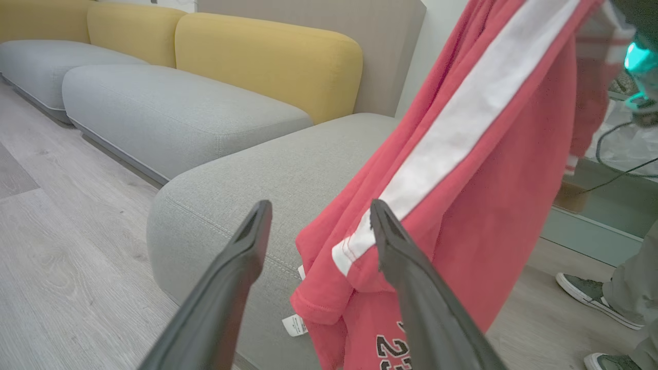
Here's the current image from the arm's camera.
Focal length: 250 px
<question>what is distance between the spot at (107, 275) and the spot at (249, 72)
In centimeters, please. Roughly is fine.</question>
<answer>104</answer>
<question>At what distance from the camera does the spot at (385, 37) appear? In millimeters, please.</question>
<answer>1151</answer>
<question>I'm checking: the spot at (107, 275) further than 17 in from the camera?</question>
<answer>yes</answer>
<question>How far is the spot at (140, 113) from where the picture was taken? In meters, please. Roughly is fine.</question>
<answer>0.87</answer>
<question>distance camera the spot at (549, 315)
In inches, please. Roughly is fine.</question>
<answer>30</answer>
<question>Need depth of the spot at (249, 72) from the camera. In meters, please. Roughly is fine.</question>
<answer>1.28</answer>
